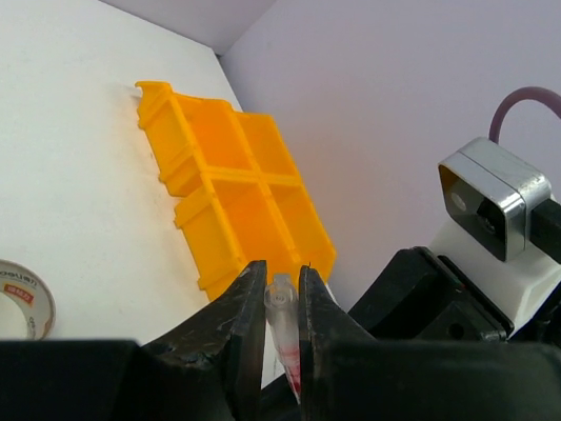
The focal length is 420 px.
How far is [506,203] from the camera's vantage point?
153mm

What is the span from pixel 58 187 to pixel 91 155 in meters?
0.07

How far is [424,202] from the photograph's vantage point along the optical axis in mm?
709

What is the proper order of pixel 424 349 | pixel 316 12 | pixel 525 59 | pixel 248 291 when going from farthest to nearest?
pixel 316 12 > pixel 525 59 > pixel 248 291 > pixel 424 349

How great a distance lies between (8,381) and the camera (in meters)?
0.03

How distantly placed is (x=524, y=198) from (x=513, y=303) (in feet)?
0.16

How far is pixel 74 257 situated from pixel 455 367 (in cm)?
45.2

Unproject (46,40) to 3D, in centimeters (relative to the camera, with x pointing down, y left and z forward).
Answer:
(-21.8, 30.0, 55.0)

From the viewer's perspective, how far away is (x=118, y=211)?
49.5 cm

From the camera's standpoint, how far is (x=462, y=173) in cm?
16.9

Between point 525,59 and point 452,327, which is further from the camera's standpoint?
point 525,59

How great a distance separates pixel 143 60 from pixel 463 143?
54.1cm

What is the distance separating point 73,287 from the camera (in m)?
0.41

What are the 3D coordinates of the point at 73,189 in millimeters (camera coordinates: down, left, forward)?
(-22, 228, 464)

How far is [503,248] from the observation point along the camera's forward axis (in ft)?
0.55

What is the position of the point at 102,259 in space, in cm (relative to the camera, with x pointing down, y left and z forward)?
(5.3, 19.0, 44.6)

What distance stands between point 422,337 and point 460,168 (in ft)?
0.24

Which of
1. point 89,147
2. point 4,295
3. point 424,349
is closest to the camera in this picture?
point 424,349

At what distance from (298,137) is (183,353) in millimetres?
791

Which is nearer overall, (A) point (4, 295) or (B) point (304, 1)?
(A) point (4, 295)

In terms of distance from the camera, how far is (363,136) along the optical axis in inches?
30.15

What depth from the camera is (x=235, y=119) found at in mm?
653

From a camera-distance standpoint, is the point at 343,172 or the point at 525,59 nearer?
the point at 525,59
